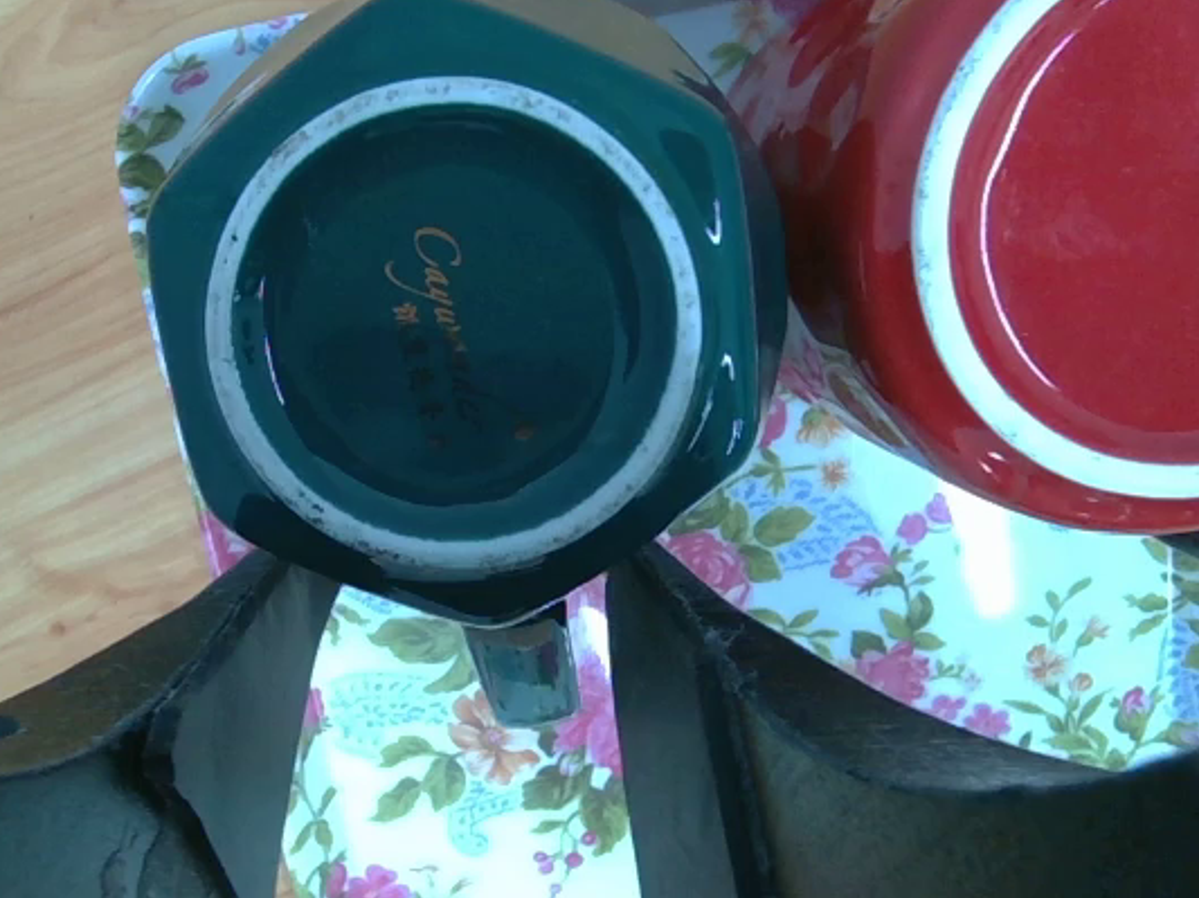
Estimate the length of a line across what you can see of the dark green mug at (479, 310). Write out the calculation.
Actual span ≈ 6.5 cm
Edges: (241, 82), (685, 507)
Apparent span = √((685 − 241)² + (507 − 82)²) = 615 px
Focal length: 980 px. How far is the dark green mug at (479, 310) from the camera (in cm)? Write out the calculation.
Distance = focal length × actual span / apparent span = 980 × 6.5 / 615 = 10.4 cm
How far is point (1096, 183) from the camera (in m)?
0.11
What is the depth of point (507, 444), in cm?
10.8
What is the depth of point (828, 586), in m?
0.21
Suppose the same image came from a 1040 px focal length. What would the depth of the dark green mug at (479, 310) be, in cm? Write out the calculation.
Distance = focal length × actual span / apparent span = 1040 × 6.5 / 615 = 11.0 cm
